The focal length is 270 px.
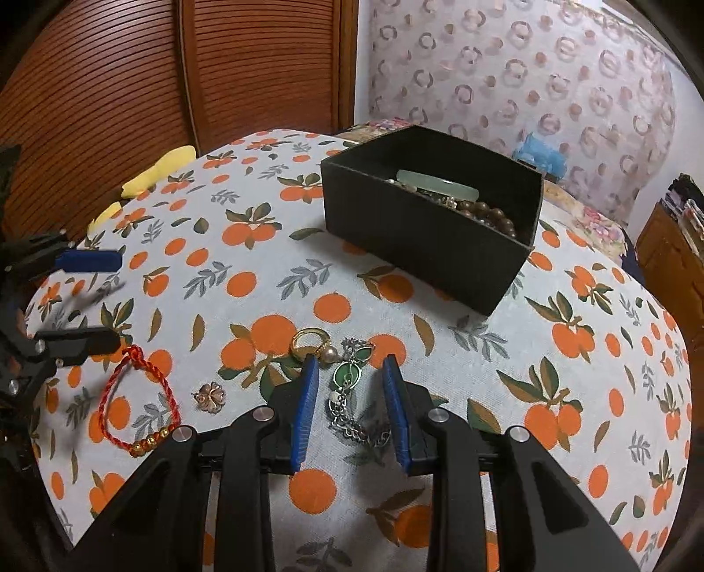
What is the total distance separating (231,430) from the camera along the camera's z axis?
2.72 inches

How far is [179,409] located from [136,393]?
35mm

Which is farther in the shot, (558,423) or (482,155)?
(482,155)

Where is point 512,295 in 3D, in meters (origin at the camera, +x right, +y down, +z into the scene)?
(0.109, -0.001, 0.160)

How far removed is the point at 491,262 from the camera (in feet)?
0.399

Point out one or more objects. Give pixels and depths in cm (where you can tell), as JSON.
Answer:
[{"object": "black box", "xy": [429, 232], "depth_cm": 13.6}, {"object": "green bangle", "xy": [436, 185]}, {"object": "red cord bracelet", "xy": [132, 396]}, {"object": "small flower brooch", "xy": [210, 396], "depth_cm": 11.5}, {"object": "slatted wooden wardrobe", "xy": [154, 78]}, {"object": "pearl", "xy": [312, 342], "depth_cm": 13.9}]

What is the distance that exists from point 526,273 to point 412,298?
3.84 inches

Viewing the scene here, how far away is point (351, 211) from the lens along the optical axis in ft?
0.534

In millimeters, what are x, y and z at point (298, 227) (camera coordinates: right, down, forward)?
(-39, -53, 198)

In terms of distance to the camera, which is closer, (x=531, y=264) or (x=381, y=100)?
(x=531, y=264)

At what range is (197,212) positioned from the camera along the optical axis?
21.9cm

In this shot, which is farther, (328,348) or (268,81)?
(268,81)

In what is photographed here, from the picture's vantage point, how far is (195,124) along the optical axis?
60.8 cm

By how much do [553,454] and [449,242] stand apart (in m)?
0.130

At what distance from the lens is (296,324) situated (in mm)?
146

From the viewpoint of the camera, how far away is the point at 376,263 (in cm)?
17.5

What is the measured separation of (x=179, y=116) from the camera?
22.50 inches

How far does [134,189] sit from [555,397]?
2.342 feet
